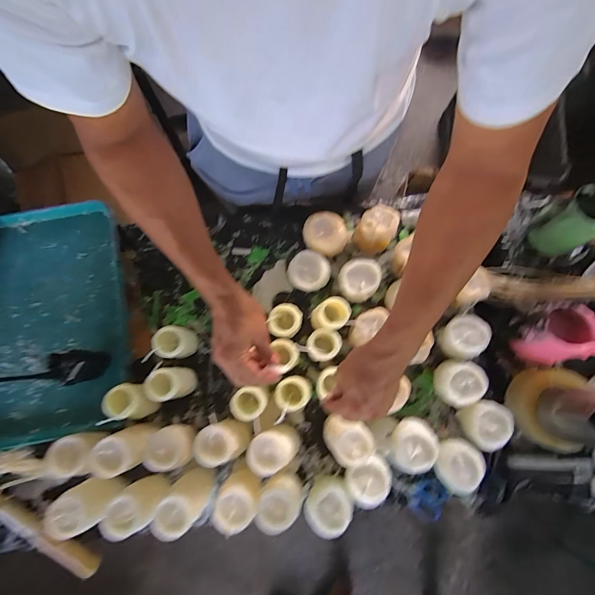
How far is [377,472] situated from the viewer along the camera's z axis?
1.804ft

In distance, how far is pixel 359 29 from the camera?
233 millimetres

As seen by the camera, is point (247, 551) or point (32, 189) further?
point (247, 551)

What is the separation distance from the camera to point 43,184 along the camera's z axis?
3.185 feet

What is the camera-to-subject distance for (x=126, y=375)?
63.2 cm

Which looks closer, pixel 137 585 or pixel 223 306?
pixel 223 306

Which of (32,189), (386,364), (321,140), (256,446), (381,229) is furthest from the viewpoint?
(32,189)

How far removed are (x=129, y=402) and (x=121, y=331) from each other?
177 millimetres

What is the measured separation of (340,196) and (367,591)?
139.3 centimetres

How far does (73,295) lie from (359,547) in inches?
52.20

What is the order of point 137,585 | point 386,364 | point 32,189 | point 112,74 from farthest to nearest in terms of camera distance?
point 137,585, point 32,189, point 386,364, point 112,74

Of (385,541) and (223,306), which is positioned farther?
(385,541)

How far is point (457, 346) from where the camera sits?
1.910 ft

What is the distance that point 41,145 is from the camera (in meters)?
0.958

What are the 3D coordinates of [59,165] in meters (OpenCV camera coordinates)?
(-0.700, -0.390, 0.973)

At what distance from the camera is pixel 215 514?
48.7cm

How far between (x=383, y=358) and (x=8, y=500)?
0.700 m

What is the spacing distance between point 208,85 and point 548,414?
671 millimetres

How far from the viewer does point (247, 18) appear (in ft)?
0.752

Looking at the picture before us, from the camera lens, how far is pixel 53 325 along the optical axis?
640 millimetres

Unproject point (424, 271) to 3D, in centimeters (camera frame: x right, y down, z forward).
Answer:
(15.4, -3.2, 39.9)

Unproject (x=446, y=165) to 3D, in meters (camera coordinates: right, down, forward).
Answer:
(0.175, -0.156, 0.389)

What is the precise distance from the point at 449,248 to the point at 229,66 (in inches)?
11.39
